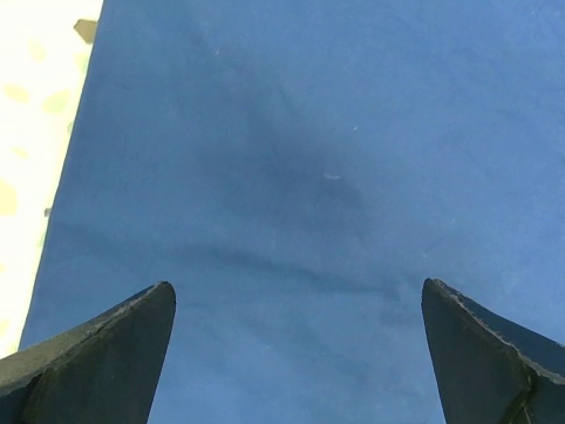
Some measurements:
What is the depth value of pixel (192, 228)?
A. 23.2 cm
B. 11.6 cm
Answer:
A.
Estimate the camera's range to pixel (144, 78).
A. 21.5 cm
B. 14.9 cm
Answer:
A.
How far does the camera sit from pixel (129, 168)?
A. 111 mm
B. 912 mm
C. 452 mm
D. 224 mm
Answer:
D.
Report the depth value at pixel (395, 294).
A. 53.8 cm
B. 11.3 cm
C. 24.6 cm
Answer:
C.
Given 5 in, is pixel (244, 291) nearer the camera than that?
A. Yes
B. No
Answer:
B.
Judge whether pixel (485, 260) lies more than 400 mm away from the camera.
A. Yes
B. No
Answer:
B.
